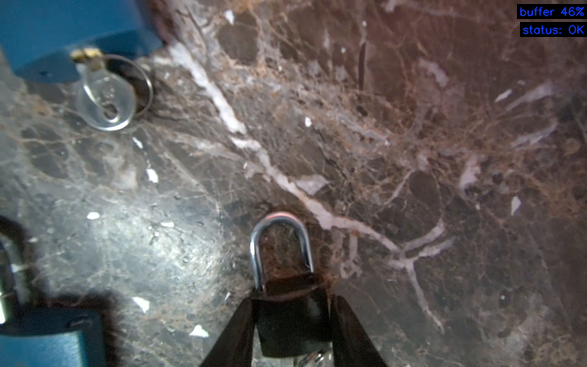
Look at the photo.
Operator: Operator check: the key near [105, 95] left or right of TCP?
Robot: Left.
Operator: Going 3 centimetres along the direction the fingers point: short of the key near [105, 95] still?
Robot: No.
